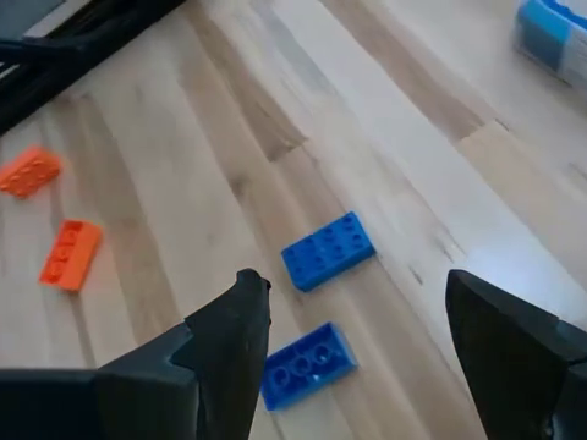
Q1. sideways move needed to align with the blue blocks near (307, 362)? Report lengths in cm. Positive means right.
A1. -2

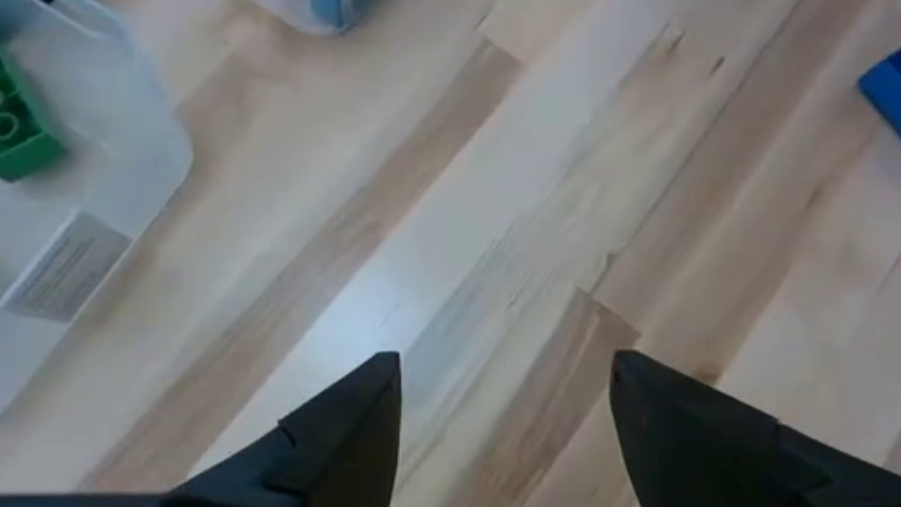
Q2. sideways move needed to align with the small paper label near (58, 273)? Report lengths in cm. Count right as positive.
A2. -18

